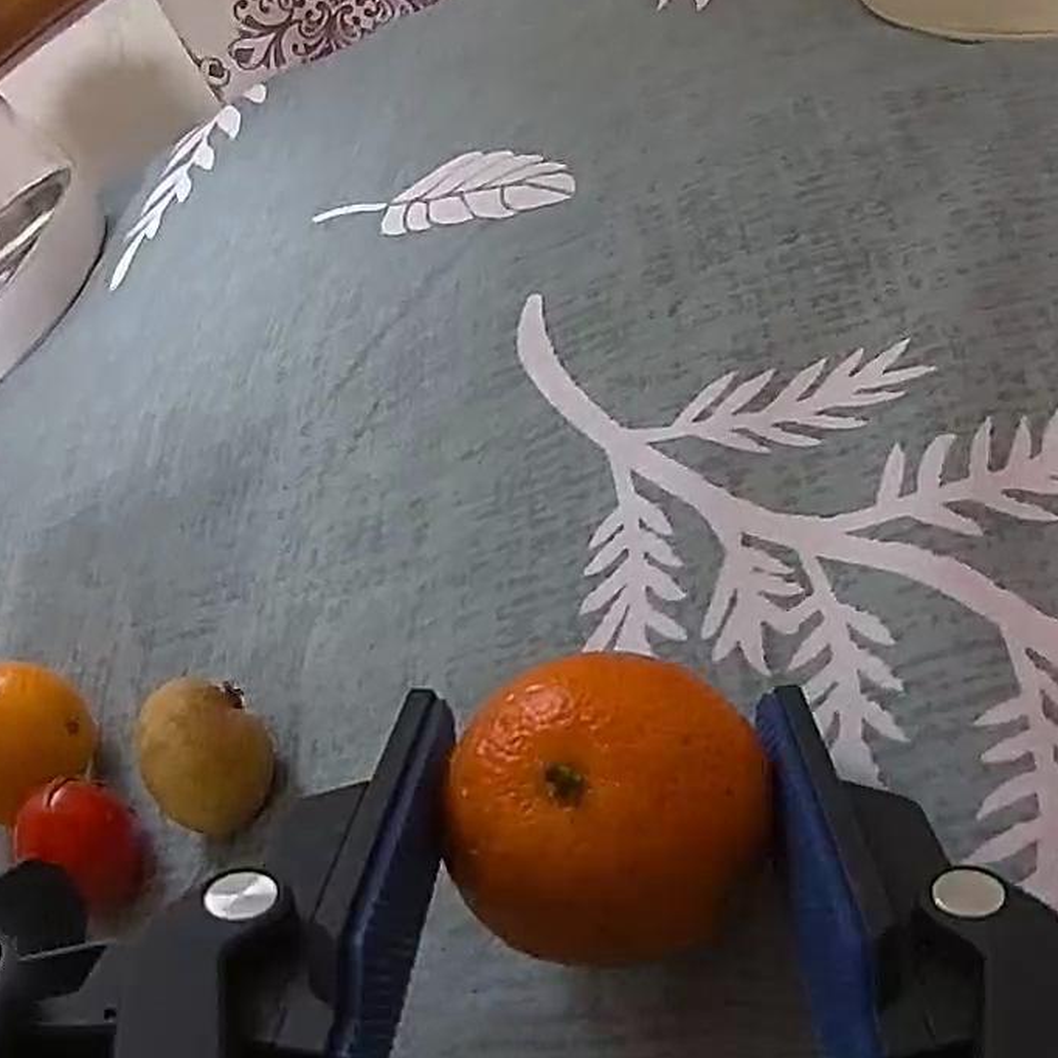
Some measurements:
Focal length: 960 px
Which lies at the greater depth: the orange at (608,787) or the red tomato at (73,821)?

The red tomato.

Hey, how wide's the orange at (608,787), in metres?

0.037 metres.

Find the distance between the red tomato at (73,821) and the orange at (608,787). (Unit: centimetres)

12.0 centimetres.

